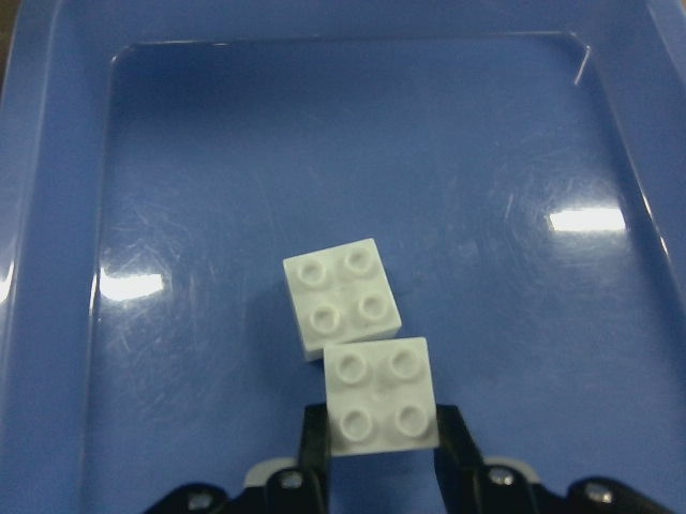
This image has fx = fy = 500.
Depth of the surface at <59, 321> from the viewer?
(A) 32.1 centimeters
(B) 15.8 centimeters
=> (B) 15.8 centimeters
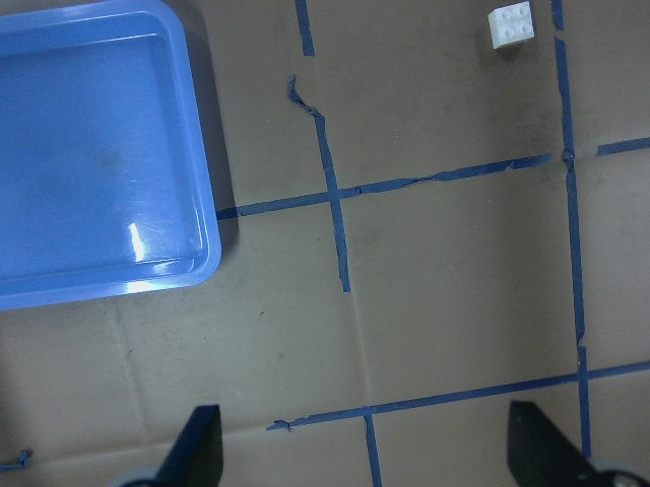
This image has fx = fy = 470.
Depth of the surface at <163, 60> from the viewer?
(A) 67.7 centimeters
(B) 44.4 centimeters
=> (B) 44.4 centimeters
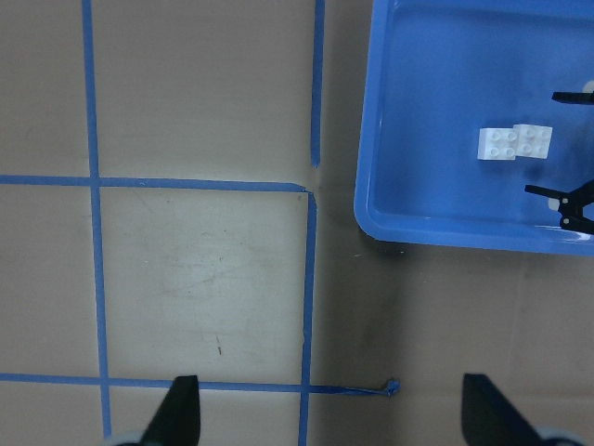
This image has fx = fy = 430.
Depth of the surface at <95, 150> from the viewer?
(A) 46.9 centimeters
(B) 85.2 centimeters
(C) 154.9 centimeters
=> (A) 46.9 centimeters
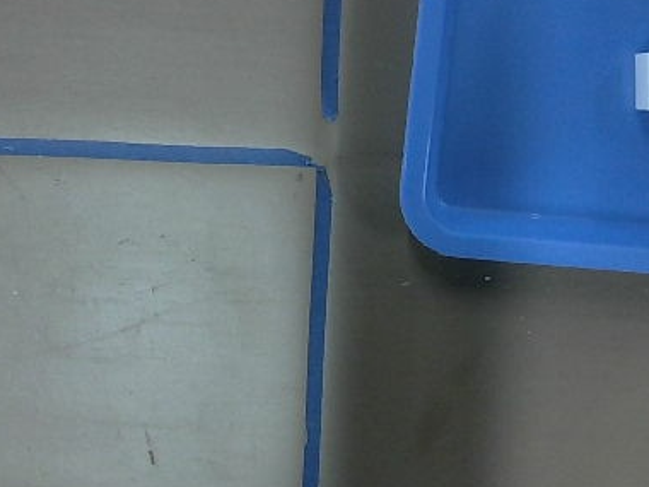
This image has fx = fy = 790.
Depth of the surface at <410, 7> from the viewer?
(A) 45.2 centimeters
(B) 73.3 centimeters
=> (A) 45.2 centimeters
